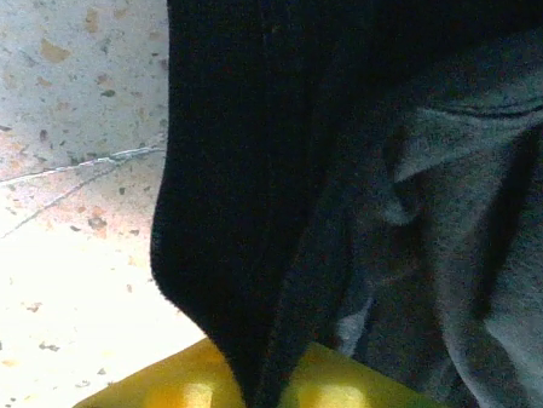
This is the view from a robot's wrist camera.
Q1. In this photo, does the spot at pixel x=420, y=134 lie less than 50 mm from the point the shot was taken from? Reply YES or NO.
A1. NO

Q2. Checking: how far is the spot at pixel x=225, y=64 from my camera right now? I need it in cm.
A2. 10.2 cm

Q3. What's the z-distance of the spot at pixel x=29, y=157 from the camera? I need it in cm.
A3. 10.0 cm

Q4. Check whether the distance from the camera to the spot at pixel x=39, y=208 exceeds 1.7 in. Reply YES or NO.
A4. YES

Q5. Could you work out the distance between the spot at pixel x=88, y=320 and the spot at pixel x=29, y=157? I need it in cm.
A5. 4.5 cm

